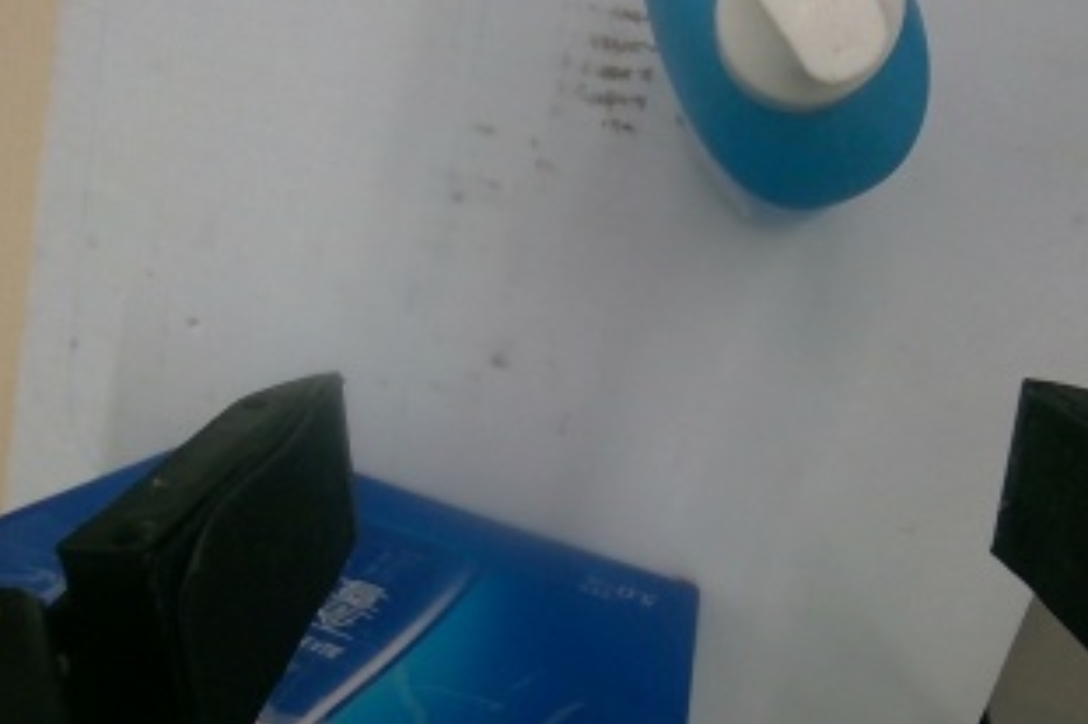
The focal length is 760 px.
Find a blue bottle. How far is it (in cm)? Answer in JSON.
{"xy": [785, 19], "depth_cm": 12.7}
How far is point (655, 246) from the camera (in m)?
0.332
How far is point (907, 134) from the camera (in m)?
0.161
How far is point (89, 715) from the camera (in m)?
0.063
